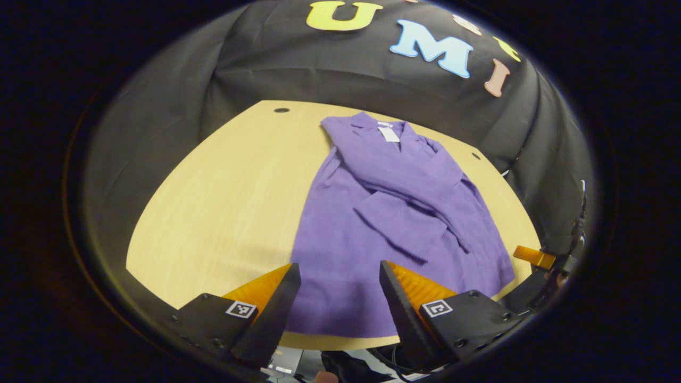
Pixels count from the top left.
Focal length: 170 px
Prompt: Taking depth into account, what's the distance between the purple garment at (393, 223) and the white tag at (389, 134) in centimeters? A rough figure will do. Leave out the unit.
Response: 40

Prompt: is the white tag at (389, 134) behind the purple garment at (393, 223) depth-wise
Response: Yep.

Prompt: Of the counter at (223, 202) and the surface at (303, 309), which lies nearer to the camera?
Response: surface at (303, 309)

Prompt: Which one is less deep in the scene, the surface at (331, 216) or the surface at (446, 196)?
Response: surface at (331, 216)

Prompt: Please verify whether the lens is less than 47 centimeters from the surface at (458, 279).
Response: Yep.

Prompt: What's the camera's distance to the surface at (204, 126) in centimeters? A rough figure will do. Leave out the unit.
Response: 75

Prompt: Work out which of the surface at (470, 121) and the surface at (279, 285) is closer to the camera.
Response: surface at (279, 285)

